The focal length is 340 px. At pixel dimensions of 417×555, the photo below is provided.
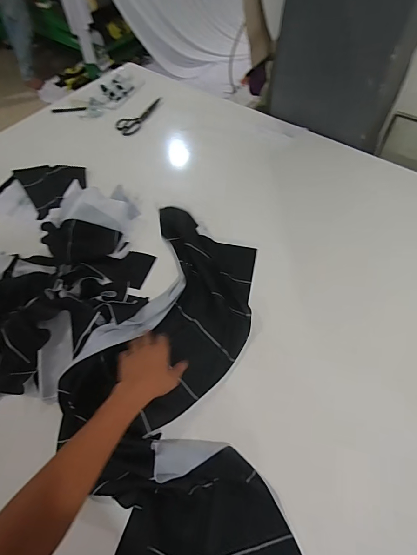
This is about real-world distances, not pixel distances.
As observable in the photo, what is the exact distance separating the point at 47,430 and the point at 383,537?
576 millimetres

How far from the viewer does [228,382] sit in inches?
25.21

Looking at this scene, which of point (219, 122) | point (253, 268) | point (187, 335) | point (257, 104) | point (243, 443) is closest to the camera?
point (243, 443)

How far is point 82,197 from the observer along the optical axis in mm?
823

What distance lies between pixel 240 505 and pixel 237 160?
2.841 feet

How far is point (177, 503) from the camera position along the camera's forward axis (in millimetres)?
528

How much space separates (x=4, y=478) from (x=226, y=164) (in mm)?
906

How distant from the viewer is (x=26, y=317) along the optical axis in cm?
66.5

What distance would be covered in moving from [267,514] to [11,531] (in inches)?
13.75

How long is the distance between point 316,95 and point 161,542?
1.11m

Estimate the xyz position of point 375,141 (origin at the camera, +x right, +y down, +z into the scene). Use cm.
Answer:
(55.5, -45.1, 114.1)

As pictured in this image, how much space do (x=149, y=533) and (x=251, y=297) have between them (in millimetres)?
450

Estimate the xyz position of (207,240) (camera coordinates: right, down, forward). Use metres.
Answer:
(-0.003, -0.089, 0.829)

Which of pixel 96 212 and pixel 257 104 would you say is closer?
pixel 96 212

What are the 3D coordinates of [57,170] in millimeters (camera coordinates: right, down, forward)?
(-421, -297, 956)

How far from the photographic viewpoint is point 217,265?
0.78 metres

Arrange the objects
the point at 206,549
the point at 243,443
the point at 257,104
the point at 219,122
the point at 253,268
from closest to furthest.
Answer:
the point at 206,549 → the point at 243,443 → the point at 253,268 → the point at 219,122 → the point at 257,104

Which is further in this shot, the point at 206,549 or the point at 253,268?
the point at 253,268

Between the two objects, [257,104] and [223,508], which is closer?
[223,508]

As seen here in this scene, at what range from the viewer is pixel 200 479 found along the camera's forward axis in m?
0.55

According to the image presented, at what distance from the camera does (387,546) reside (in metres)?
0.51

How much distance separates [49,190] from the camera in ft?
3.08

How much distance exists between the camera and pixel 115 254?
2.644 ft
